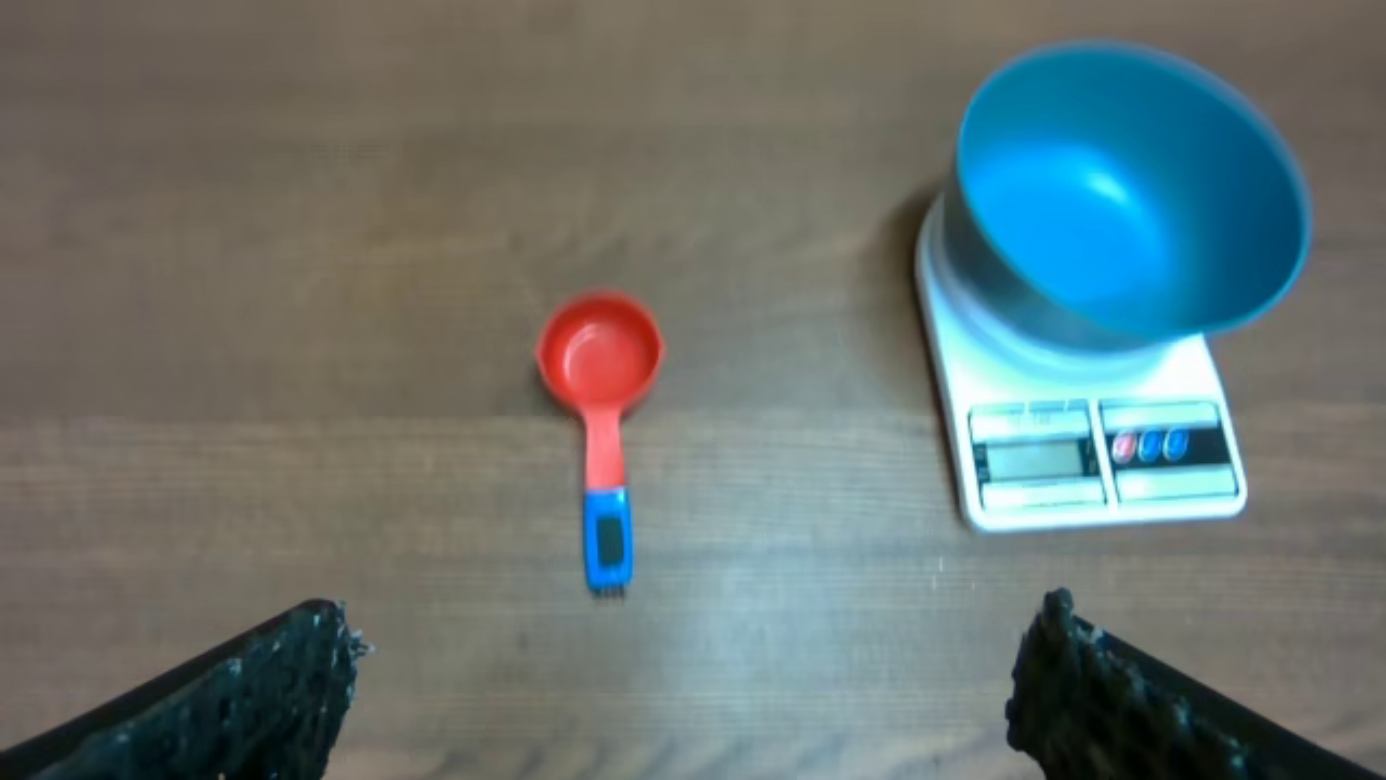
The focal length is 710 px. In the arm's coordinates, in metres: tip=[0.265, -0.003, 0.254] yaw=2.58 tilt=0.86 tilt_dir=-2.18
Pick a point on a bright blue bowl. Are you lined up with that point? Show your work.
Bright blue bowl: at (1129, 217)
Where the gripper would land, going straight down: (662, 675)
Error right in the image ≈ 0.261 m
Error up in the image ≈ 0.243 m
Image right, in the arm's axes = (cos(yaw), sin(yaw)) = (cos(2.58), sin(2.58)) = (-0.846, 0.533)
Image up, in the arm's axes = (-sin(yaw), cos(yaw)) = (-0.533, -0.846)
Move = error right · image right + error up · image up = 0.261 · (-0.846, 0.533) + 0.243 · (-0.533, -0.846) = (-0.350, -0.066) m
New position = tip + move = (0.265, -0.003) + (-0.350, -0.066) = (-0.085, -0.069) m
Distance to move = √((-0.350)² + (-0.066)²) = 0.356 m
Lined up (within 0.02 m)? 0.356 ≥ 0.02, so no
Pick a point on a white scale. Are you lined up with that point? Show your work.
White scale: at (1090, 432)
Where the gripper would land, going straight down: (662, 675)
Error right in the image ≈ 0.224 m
Error up in the image ≈ 0.119 m
Image right, in the arm's axes = (cos(yaw), sin(yaw)) = (cos(2.58), sin(2.58)) = (-0.846, 0.533)
Image up, in the arm's axes = (-sin(yaw), cos(yaw)) = (-0.533, -0.846)
Move = error right · image right + error up · image up = 0.224 · (-0.846, 0.533) + 0.119 · (-0.533, -0.846) = (-0.253, 0.019) m
New position = tip + move = (0.265, -0.003) + (-0.253, 0.019) = (0.012, 0.016) m
Distance to move = √((-0.253)² + 0.019²) = 0.254 m
Lined up (within 0.02 m)? 0.254 ≥ 0.02, so no
